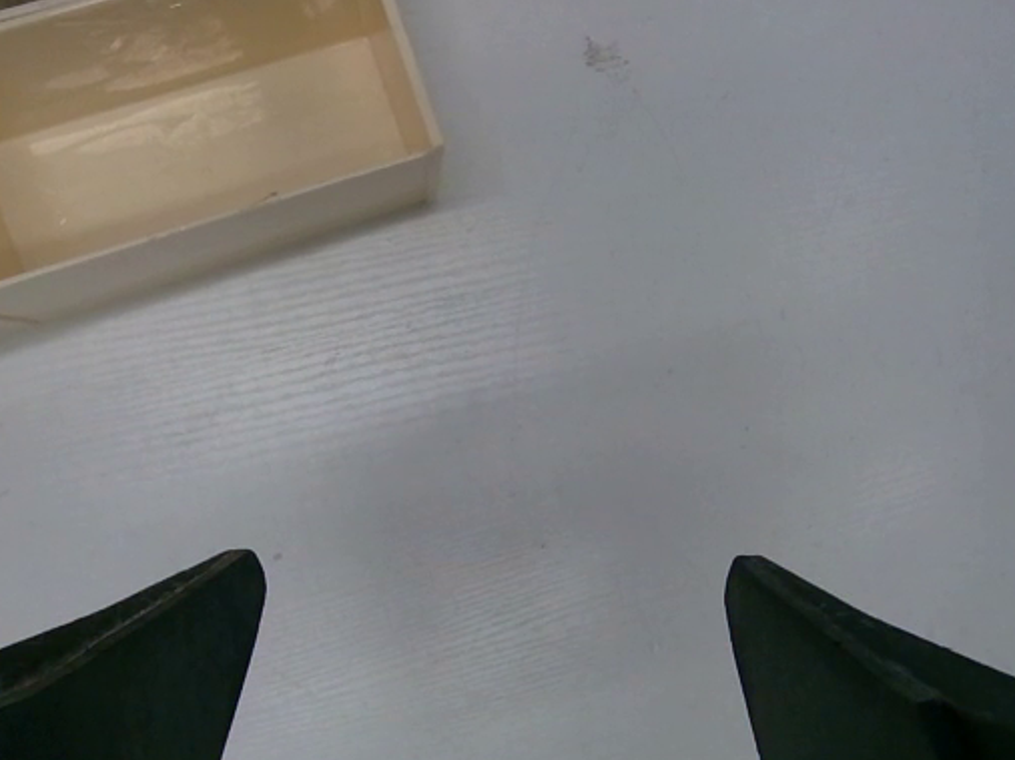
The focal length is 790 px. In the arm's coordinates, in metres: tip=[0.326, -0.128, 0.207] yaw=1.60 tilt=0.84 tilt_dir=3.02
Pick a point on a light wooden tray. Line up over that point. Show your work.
Light wooden tray: at (97, 149)
Spot straight below the gripper: (440, 492)
Error right in the image: about -0.133 m
Error up in the image: about 0.135 m
Image right, in the arm's axes = (cos(yaw), sin(yaw)) = (cos(1.60), sin(1.60)) = (-0.029, 1.000)
Image up, in the arm's axes = (-sin(yaw), cos(yaw)) = (-1.000, -0.029)
Move = error right * image right + error up * image up = -0.133 * (-0.029, 1.000) + 0.135 * (-1.000, -0.029) = (-0.131, -0.137) m
New position = tip + move = (0.326, -0.128) + (-0.131, -0.137) = (0.195, -0.265) m
Length of the move = sqrt((-0.131)^2 + (-0.137)^2) = 0.190 m
Lined up before the move (within 0.02 m)? 0.190 >= 0.02, so no
